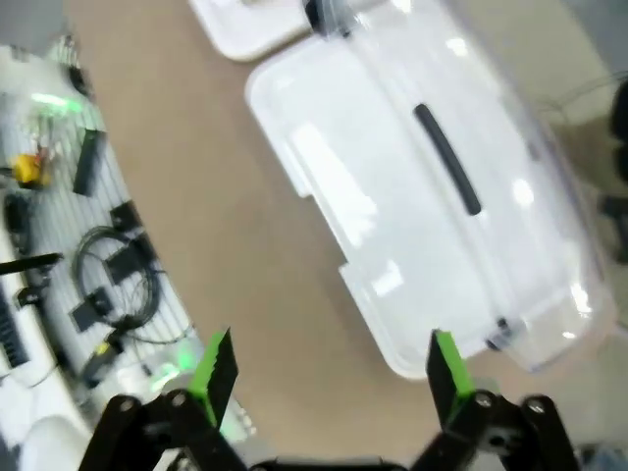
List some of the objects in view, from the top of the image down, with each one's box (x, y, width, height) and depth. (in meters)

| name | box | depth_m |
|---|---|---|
| clear plastic lid | [319, 0, 296, 370] | 0.412 |
| white plastic tray | [189, 0, 119, 62] | 0.447 |
| yellow plastic part | [13, 154, 28, 29] | 0.637 |
| coiled black cable | [71, 226, 90, 109] | 0.681 |

